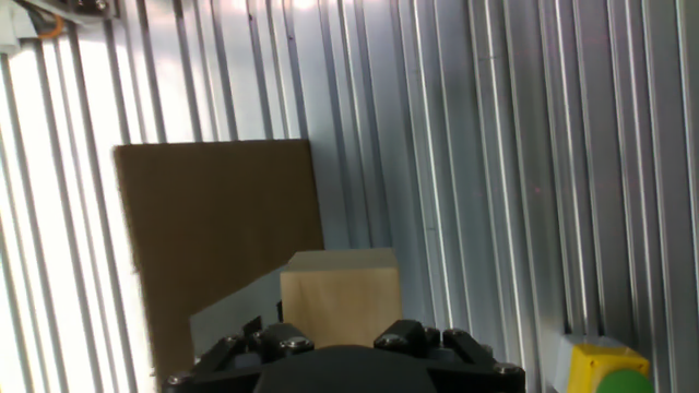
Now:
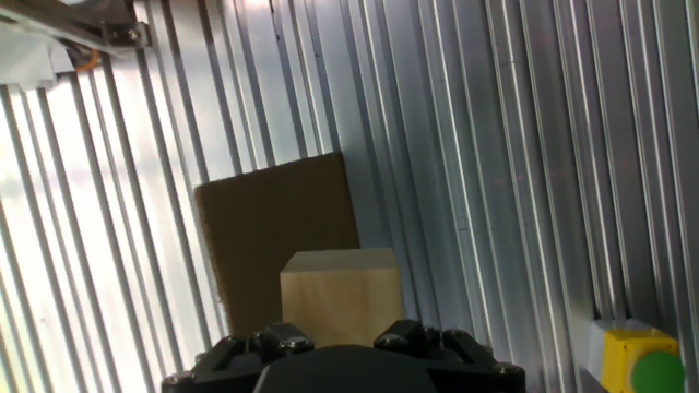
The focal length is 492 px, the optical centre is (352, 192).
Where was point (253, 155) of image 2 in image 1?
[217, 137]
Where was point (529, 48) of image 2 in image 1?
[510, 44]
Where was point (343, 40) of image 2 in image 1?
[317, 24]
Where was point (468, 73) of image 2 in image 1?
[445, 66]
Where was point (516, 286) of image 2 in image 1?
[483, 292]
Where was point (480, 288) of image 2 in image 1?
[445, 292]
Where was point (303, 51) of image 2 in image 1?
[275, 33]
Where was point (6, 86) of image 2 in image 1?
out of view
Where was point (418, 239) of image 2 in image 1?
[384, 236]
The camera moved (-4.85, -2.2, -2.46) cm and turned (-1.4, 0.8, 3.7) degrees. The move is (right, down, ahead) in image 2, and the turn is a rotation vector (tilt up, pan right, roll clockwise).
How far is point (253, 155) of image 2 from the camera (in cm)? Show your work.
Same point in image 1: (217, 137)
Lens distortion: small
With the camera's turn undone = (217, 137) rotated by (1.4, -0.8, -3.7) degrees = (206, 134)
Shift in x = 206 - 253 = -47 px
Pixels from centre = 206 - 352 = -146 px
Depth = (focal length * move right - pixels from centre * move ahead) / shift = (492 * (-4.85) - (-146) * (-2.46)) / (-47) = (-2386.2 - 359.16) / (-47) = -2745.36 / (-47) = 58.4 cm
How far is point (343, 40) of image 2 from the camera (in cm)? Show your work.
Same point in image 1: (317, 24)
Lens distortion: small
With the camera's turn undone = (317, 24) rotated by (1.4, -0.8, -3.7) degrees = (298, 13)
Shift in x = 298 - 343 = -45 px
Pixels from centre = 298 - 352 = -54 px
Depth = (focal length * move right - pixels from centre * move ahead) / shift = (492 * (-4.85) - (-54) * (-2.46)) / (-45) = (-2386.2 - 132.84) / (-45) = -2519.04 / (-45) = 56.0 cm
